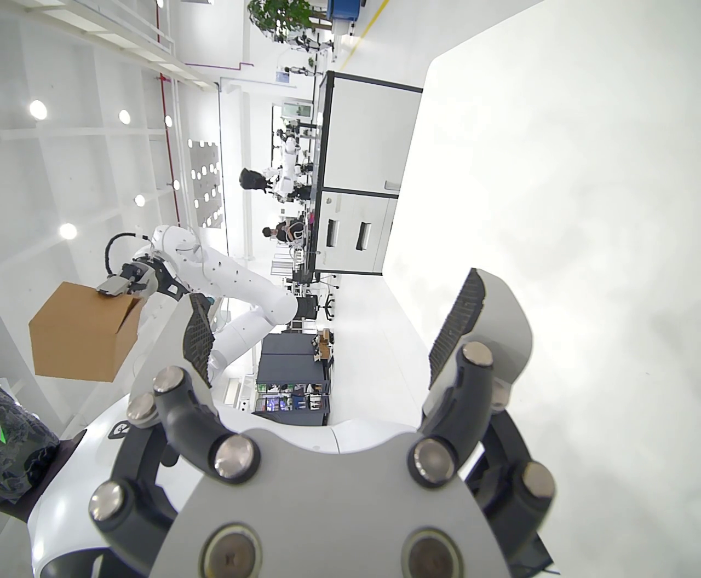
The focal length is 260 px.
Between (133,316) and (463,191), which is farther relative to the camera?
(463,191)

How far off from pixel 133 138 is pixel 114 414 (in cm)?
697.8

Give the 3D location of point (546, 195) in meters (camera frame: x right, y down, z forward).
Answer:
(0.255, -0.098, 0.317)

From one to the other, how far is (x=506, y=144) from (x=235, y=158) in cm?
743.8

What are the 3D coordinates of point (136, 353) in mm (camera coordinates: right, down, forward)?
(-4696, 1832, 5696)

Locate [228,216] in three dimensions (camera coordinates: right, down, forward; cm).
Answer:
(-310.8, -151.9, 696.3)

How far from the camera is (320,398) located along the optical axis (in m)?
4.582

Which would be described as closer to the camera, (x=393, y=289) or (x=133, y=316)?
(x=133, y=316)

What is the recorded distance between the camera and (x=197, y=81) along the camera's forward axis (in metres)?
5.808

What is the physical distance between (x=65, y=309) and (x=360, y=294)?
3344 millimetres

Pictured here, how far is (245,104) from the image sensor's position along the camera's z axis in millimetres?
6282

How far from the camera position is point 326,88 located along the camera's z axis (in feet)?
2.721

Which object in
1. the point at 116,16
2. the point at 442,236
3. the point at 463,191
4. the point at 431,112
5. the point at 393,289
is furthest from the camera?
the point at 116,16

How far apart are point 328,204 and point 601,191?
0.846 m

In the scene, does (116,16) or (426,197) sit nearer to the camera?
(426,197)

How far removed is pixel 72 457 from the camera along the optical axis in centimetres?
31.3

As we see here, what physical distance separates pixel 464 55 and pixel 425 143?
187 mm

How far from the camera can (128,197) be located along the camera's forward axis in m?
5.253

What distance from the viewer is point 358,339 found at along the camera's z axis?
3.424 metres

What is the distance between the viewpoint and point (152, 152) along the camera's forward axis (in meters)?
5.740

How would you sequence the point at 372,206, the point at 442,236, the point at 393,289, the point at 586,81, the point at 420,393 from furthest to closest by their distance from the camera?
the point at 420,393
the point at 372,206
the point at 393,289
the point at 442,236
the point at 586,81

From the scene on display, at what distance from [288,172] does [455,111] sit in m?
1.528

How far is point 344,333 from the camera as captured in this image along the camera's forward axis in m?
4.145
